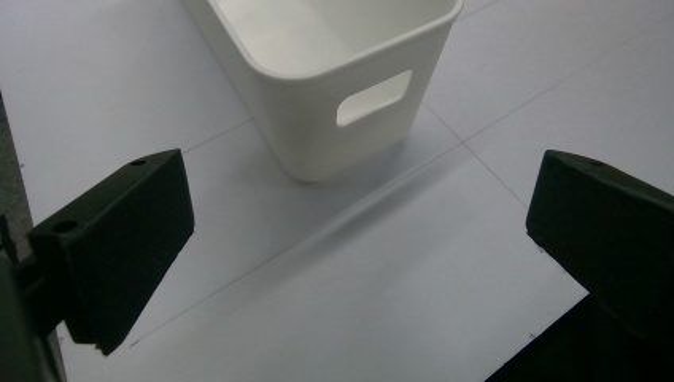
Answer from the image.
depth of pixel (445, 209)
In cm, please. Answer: approx. 20.0 cm
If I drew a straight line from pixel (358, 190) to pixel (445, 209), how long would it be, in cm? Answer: approx. 5.2 cm
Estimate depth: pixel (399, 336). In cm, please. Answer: approx. 16.8 cm
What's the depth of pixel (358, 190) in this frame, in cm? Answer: approx. 20.6 cm
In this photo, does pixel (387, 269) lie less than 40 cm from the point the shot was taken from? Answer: yes
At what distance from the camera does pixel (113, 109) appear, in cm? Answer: approx. 23.7 cm
